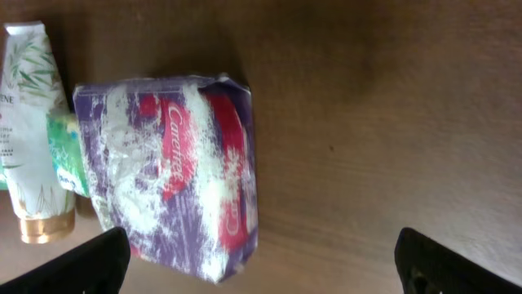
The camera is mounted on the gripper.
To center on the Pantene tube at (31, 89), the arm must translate left.
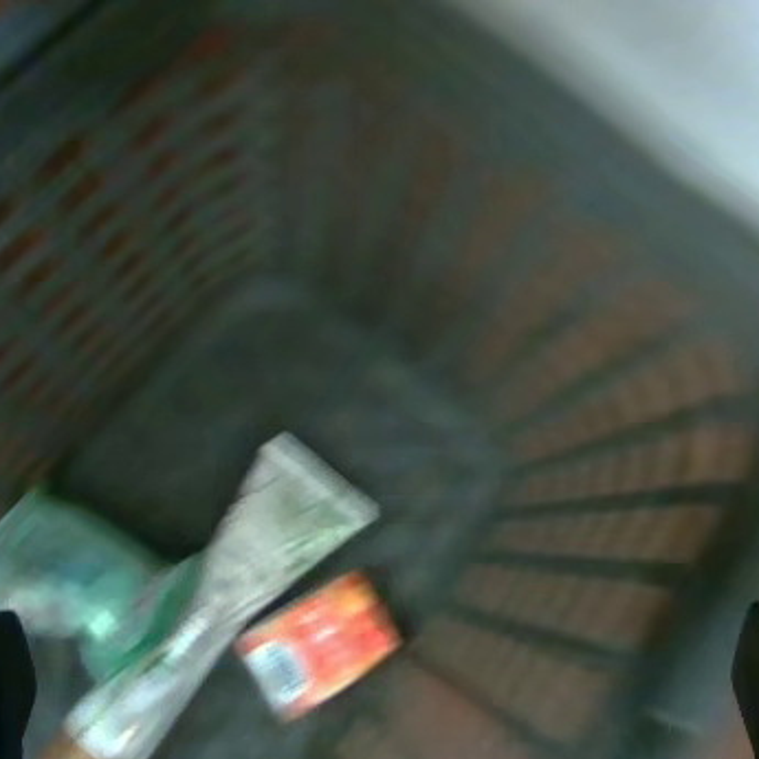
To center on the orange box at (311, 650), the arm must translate left.
